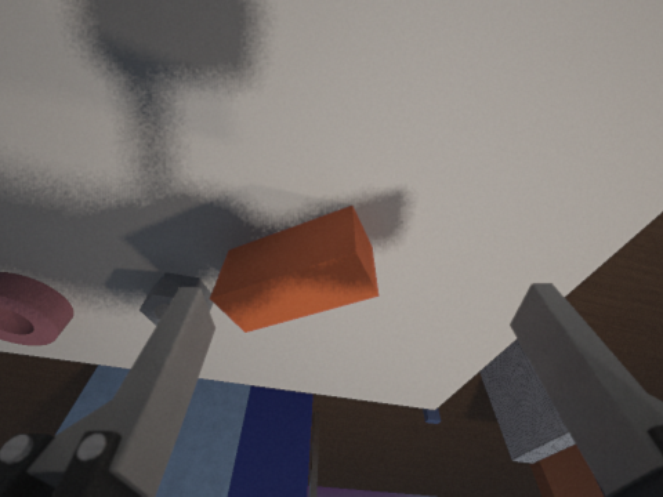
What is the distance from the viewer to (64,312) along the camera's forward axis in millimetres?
235

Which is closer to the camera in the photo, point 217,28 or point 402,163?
point 217,28

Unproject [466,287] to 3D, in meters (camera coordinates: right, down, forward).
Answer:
(0.096, 0.028, 0.224)

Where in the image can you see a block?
(297, 272)

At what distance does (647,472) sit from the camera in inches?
2.47

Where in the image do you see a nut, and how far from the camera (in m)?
(167,293), 0.205 m

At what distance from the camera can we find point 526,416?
1.291 metres

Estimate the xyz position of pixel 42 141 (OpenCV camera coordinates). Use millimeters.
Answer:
(-145, -54, 158)

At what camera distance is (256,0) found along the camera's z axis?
12.1cm

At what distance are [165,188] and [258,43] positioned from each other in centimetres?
9.2

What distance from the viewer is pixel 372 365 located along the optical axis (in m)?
0.294

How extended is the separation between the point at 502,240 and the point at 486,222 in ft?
0.064

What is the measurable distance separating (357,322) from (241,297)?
11.1cm

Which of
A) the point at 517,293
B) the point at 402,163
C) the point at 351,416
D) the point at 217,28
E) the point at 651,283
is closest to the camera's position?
the point at 217,28

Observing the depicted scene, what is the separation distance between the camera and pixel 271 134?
6.07 inches

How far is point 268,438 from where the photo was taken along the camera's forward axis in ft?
5.598

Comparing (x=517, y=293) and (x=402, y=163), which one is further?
(x=517, y=293)

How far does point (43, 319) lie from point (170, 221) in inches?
5.11

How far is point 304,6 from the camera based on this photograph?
12.2cm
